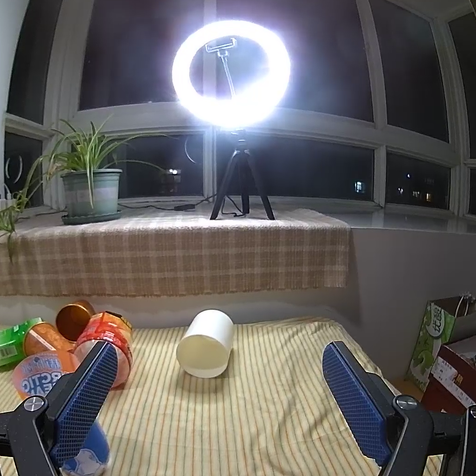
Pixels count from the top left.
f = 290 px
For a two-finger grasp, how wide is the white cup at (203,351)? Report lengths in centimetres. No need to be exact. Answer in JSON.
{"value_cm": 7}
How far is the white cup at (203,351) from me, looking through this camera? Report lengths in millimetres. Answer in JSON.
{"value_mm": 372}
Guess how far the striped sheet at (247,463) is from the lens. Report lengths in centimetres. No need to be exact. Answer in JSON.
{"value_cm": 24}
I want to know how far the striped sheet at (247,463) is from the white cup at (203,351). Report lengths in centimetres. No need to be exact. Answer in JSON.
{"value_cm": 17}
